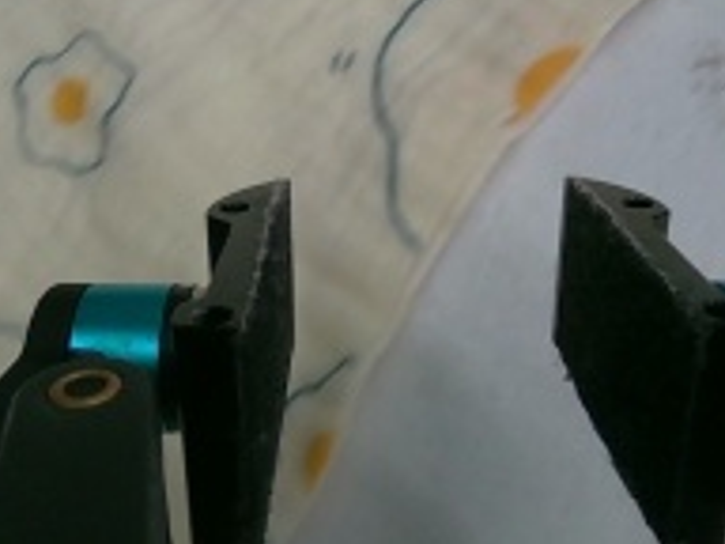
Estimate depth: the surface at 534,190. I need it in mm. 147 mm
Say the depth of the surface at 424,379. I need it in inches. 5.2 in
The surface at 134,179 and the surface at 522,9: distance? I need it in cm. 8.5 cm
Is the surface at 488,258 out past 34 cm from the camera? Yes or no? no
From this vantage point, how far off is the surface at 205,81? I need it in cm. 15.8 cm
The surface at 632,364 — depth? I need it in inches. 3.3 in
